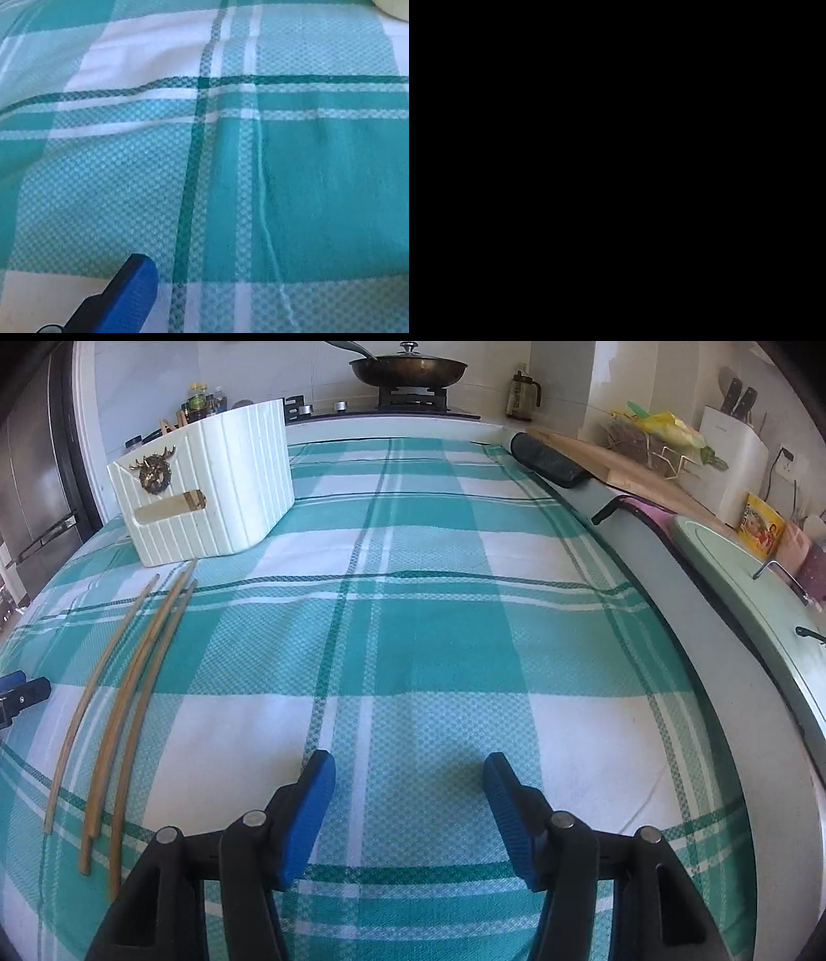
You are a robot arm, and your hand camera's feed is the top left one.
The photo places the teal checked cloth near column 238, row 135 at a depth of 14.7 centimeters.
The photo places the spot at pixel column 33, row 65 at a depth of 21.2 centimeters.
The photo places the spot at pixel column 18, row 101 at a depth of 19.3 centimeters.
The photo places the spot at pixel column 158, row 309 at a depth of 11.2 centimeters.
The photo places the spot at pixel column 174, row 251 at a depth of 12.3 centimeters.
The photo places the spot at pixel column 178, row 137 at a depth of 15.2 centimeters.
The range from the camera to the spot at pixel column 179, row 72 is 17.7 centimeters.
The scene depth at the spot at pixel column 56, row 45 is 22.1 centimeters.
